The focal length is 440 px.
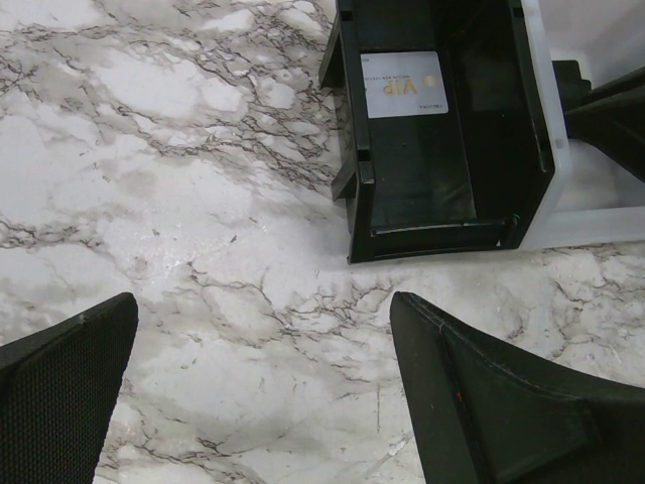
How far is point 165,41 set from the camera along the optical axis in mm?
329

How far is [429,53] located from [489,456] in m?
0.34

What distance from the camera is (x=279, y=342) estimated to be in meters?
0.30

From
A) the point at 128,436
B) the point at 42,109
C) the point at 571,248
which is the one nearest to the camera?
the point at 128,436

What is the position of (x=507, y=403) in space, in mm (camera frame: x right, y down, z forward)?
(32, 28, 78)

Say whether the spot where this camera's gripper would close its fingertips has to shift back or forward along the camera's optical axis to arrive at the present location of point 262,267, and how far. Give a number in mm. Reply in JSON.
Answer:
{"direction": "forward", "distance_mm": 164}

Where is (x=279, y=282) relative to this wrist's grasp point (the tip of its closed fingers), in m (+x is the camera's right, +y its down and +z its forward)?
(-0.011, 0.009, 0.164)

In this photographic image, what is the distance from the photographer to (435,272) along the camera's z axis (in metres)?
0.33

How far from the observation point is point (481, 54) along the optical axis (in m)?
0.32

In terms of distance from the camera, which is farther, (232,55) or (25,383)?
(232,55)

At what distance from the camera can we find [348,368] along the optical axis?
0.31 meters

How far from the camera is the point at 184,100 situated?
1.060ft

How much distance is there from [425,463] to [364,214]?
16.5cm

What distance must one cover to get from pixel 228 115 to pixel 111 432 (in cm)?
23.8

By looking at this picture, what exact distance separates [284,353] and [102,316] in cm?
20.1

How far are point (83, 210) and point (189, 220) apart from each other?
76 millimetres

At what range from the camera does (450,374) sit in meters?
0.10

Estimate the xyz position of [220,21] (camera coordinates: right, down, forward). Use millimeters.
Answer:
(-81, -174, 339)

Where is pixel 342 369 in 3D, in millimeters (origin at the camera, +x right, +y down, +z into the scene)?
(13, 90, 308)

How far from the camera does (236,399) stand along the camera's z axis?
0.962 feet

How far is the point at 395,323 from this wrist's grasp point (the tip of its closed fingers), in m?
0.04

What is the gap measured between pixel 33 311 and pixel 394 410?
0.26 meters

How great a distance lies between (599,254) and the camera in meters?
0.36

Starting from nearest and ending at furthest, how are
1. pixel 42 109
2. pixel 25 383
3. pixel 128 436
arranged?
1. pixel 25 383
2. pixel 128 436
3. pixel 42 109

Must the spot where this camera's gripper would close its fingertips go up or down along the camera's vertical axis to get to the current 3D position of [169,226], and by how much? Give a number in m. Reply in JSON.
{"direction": "up", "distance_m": 0.032}

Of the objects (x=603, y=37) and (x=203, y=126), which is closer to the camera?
(x=203, y=126)
